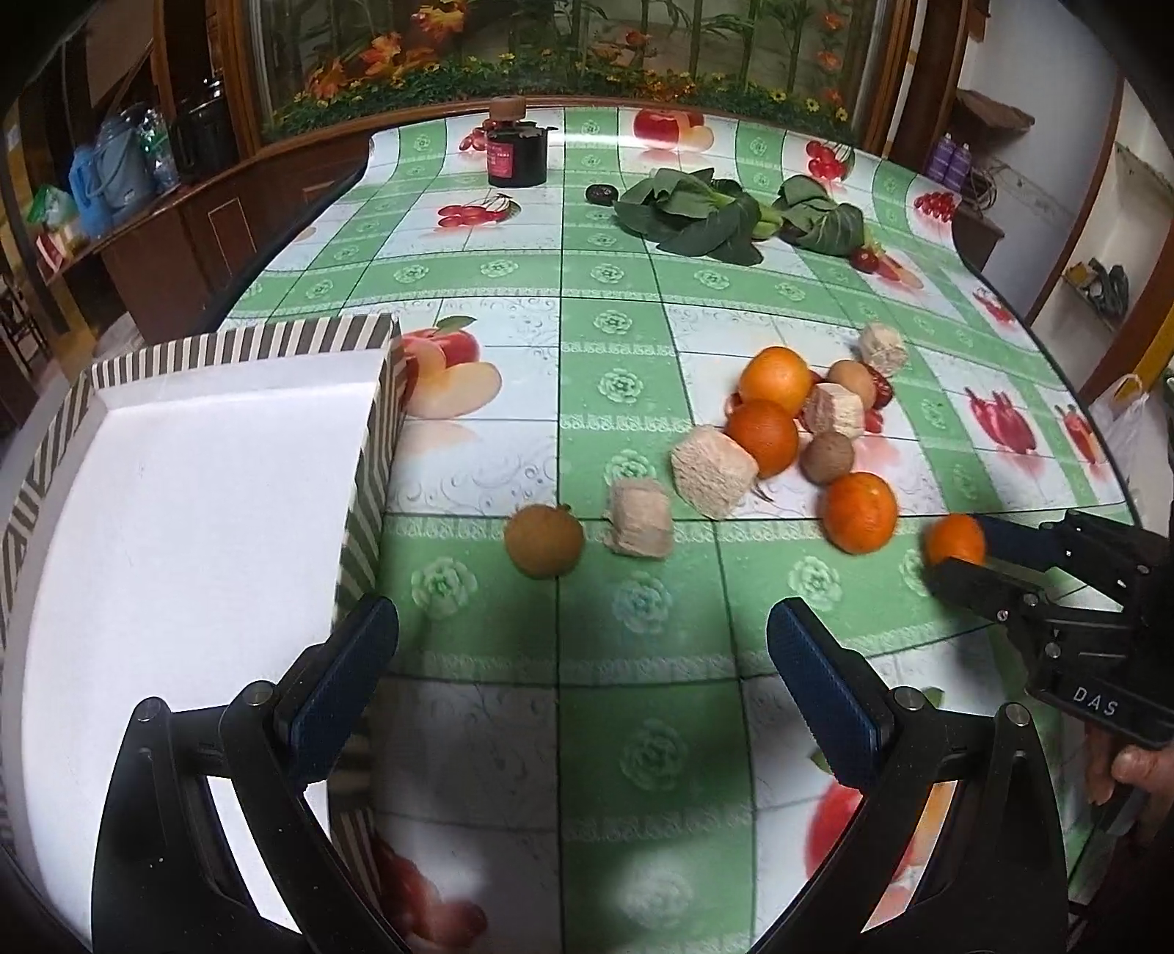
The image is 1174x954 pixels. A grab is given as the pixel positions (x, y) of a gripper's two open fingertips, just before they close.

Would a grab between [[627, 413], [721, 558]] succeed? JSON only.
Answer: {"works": false, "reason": "slips"}

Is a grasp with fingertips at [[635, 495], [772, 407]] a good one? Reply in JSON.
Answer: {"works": false, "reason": "blocked"}

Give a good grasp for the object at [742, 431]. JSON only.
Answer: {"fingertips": [[691, 418], [779, 513]]}

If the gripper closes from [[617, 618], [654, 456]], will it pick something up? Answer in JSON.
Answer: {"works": false, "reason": "blocked"}

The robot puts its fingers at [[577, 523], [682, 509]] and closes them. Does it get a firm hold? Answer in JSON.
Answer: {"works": true}

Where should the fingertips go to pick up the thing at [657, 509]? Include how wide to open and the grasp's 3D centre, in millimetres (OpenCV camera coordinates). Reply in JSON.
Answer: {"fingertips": [[630, 619], [641, 454]], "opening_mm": 65, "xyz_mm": [19, 17, 154]}

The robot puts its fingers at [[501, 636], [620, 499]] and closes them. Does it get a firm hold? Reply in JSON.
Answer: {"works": false, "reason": "blocked"}

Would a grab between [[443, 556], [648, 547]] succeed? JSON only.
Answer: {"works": false, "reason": "blocked"}

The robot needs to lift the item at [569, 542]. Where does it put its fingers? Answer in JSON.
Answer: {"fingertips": [[543, 609], [547, 498]]}

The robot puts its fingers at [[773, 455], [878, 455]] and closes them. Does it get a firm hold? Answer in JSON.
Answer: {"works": false, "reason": "misses"}

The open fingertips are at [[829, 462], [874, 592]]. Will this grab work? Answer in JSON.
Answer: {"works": false, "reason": "blocked"}

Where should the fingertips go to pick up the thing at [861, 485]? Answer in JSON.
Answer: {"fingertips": [[790, 523], [903, 523]]}

